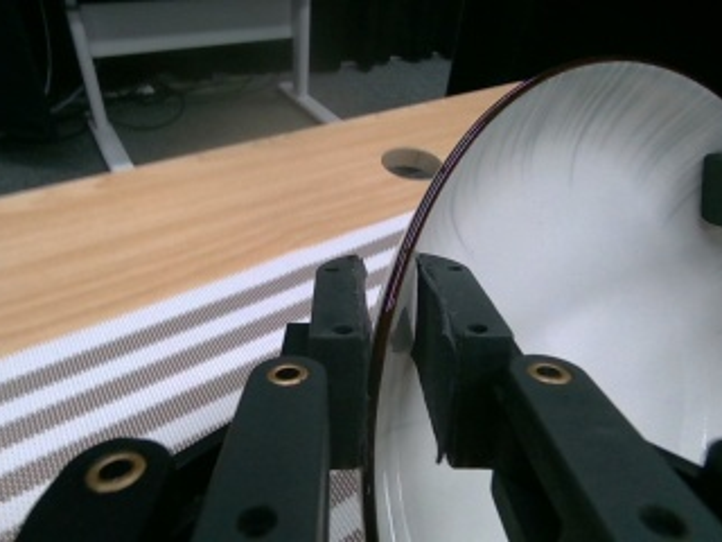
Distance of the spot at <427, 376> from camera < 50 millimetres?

no

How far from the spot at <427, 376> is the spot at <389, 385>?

9 millimetres

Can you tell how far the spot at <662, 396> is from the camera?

161 millimetres

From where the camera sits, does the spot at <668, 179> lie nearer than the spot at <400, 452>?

no

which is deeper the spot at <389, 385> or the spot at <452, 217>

the spot at <452, 217>

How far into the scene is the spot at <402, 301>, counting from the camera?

97 millimetres

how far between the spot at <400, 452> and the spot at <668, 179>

121 millimetres

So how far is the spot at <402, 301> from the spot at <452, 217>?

28 millimetres

